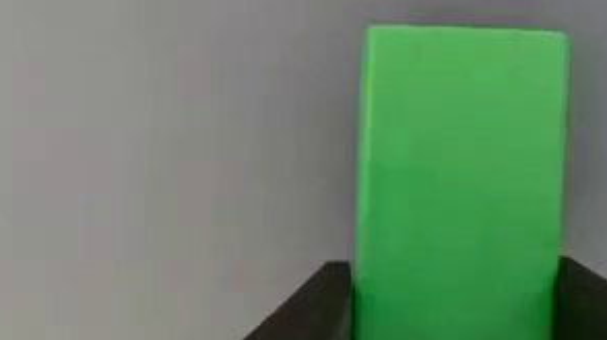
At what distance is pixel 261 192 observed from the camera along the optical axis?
0.418 ft

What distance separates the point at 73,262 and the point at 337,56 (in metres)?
0.070

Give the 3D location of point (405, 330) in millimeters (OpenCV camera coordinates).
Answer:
(15, 24, 98)

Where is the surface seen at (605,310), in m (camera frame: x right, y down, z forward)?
(0.038, 0.018, 0.080)

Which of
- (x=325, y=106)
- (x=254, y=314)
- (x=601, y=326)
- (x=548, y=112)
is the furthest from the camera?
(x=254, y=314)

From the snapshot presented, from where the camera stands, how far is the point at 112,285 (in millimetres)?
142

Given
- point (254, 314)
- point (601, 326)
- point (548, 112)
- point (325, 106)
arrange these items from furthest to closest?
point (254, 314), point (325, 106), point (548, 112), point (601, 326)

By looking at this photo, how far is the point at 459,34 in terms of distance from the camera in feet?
0.322

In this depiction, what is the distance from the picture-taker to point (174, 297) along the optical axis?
14.1cm

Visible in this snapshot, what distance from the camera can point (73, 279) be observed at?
0.143 m

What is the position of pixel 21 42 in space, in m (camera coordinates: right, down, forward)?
(-0.049, -0.022, 0.123)

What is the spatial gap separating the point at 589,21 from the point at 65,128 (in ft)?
0.311

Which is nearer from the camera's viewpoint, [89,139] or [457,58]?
[457,58]

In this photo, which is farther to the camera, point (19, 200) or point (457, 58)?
point (19, 200)

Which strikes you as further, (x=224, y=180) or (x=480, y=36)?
(x=224, y=180)

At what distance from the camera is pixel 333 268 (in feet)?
0.327

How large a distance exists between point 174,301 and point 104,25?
0.188 ft

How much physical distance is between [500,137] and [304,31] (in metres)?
0.038

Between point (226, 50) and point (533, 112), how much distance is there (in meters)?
0.053

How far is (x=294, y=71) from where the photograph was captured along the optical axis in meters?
0.117

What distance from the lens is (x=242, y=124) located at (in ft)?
0.402

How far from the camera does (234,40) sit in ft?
0.382
